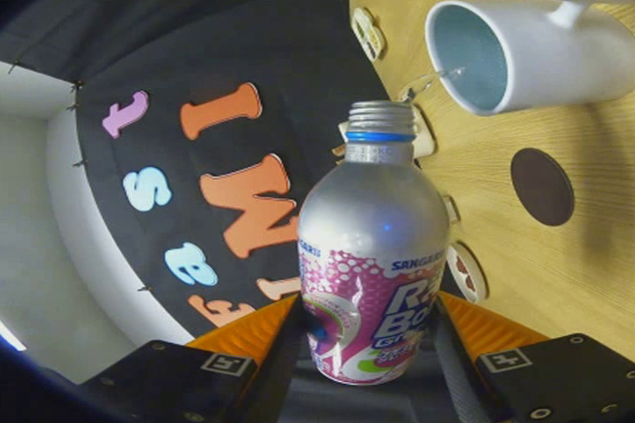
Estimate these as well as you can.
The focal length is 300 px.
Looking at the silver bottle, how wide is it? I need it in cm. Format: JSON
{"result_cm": 5.6}
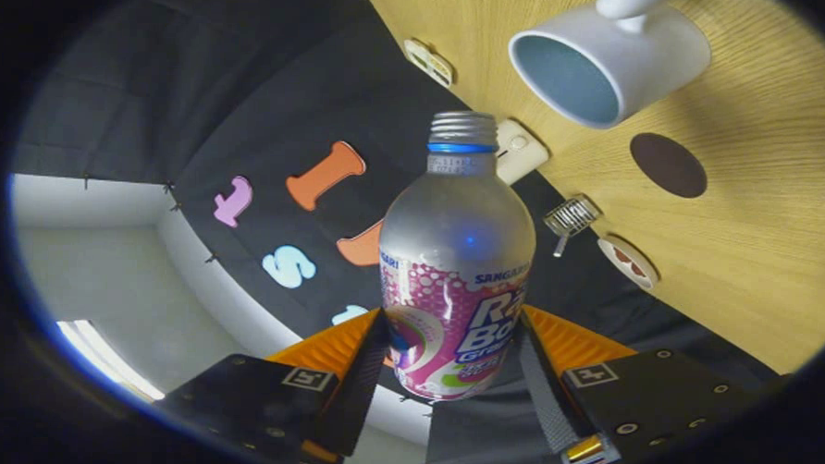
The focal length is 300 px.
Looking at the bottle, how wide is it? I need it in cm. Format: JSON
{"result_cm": 5.7}
